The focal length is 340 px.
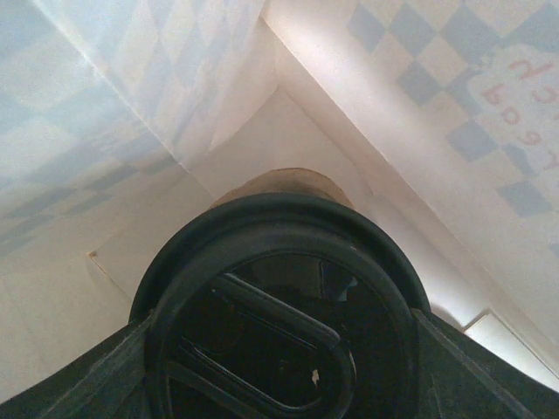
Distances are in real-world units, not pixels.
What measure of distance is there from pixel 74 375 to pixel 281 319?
4.9 cm

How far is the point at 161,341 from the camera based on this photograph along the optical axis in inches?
3.49

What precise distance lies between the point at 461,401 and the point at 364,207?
14.5cm

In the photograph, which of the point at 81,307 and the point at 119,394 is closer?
the point at 119,394

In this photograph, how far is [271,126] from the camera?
20.7cm

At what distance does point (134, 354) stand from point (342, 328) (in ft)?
0.180

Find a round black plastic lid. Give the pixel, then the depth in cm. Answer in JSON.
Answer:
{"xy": [279, 289], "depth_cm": 9.5}

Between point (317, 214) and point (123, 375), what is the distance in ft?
0.209

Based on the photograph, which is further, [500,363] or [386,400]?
[386,400]

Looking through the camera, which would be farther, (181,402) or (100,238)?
(100,238)

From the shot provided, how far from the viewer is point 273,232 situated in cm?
9.0

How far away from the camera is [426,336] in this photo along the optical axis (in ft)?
0.282

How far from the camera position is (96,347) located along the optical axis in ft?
0.238

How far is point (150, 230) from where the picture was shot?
0.197 metres

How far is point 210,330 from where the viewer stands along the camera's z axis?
9.4 cm

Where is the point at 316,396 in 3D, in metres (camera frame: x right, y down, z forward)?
(0.012, 0.054, 0.099)

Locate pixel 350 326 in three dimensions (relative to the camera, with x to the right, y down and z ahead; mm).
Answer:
(21, 33, 96)

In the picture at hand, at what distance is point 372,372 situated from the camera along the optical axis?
95mm
